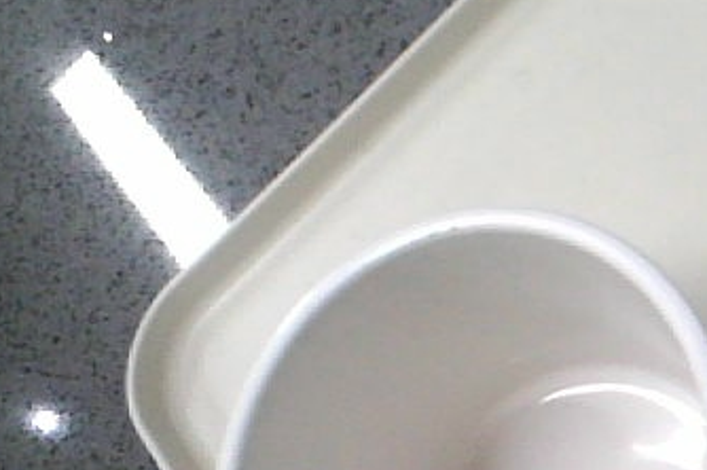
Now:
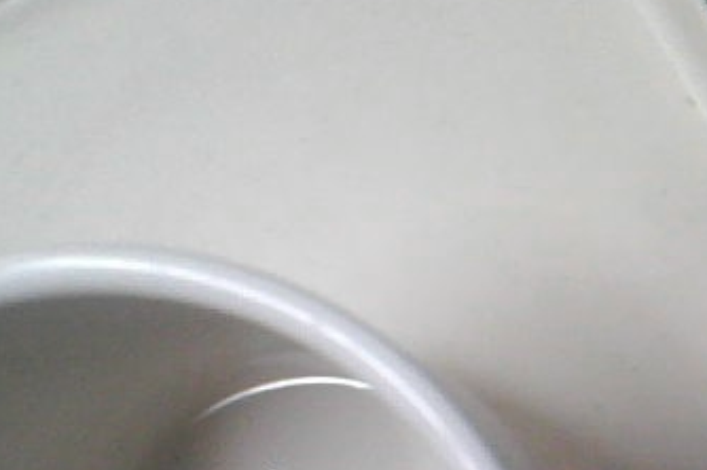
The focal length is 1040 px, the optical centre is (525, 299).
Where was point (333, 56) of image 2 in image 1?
[576, 135]
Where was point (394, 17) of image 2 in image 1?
[613, 94]
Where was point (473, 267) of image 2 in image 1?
out of view
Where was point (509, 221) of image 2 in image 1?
out of view
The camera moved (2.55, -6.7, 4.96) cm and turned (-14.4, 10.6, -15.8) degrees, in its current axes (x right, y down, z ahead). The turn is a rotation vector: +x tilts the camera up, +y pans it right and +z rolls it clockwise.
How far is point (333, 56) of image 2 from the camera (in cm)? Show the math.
In image 1: (576, 135)
Lens distortion: small
Corrected for the turn = (576, 135) rotated by (14.4, -10.6, 15.8) degrees = (465, -154)
Parallax in y = -154 - 56 = -210 px
Pixels from centre = -154 - 299 = -453 px
Depth = (focal length * move down - pixels from centre * move ahead) / parallax = (1040 * (-6.7) - (-453) * 4.96) / (-210) = (-6968 - (-2246.88)) / (-210) = -4721.12 / (-210) = 22.5 cm
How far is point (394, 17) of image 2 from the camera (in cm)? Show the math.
In image 1: (613, 94)
Lens distortion: small
Corrected for the turn = (613, 94) rotated by (14.4, -10.6, 15.8) degrees = (516, -186)
Parallax in y = -186 - 17 = -203 px
Pixels from centre = -186 - 299 = -485 px
Depth = (focal length * move down - pixels from centre * move ahead) / parallax = (1040 * (-6.7) - (-485) * 4.96) / (-203) = (-6968 - (-2405.6)) / (-203) = -4562.4 / (-203) = 22.5 cm
